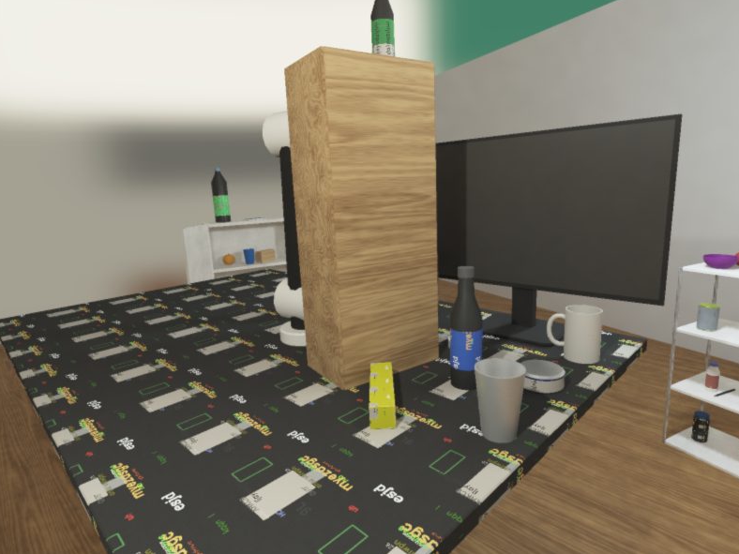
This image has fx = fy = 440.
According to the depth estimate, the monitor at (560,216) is 1017 millimetres from the camera.
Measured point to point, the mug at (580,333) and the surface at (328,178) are 604 millimetres apart.
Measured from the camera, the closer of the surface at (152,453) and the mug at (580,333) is the surface at (152,453).
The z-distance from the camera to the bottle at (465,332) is 805 millimetres.
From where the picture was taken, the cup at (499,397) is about 634 millimetres away.
